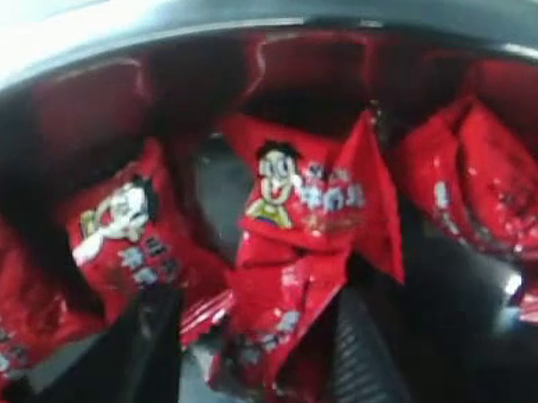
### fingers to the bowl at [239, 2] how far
58 millimeters

